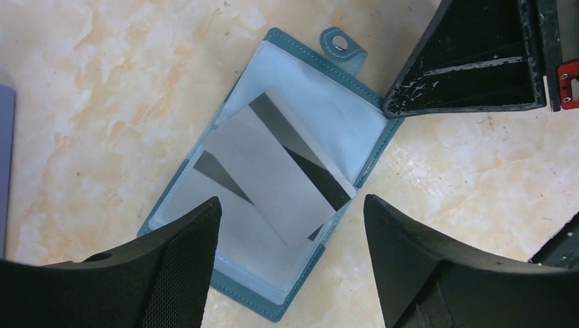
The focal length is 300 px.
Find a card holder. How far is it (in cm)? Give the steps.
Position in the image: (284, 155)
Endpoints: (213, 117), (348, 204)
Span in the image = √((348 - 213)² + (204 - 117)²) = 161 px
Actual span ≈ 10.2 cm
Distance from the camera = focal length · actual span / span in the image = 300 · 10.2 / 161 = 19.0 cm
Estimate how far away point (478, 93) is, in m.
0.15
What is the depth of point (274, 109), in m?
0.19
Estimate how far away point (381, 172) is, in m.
0.20
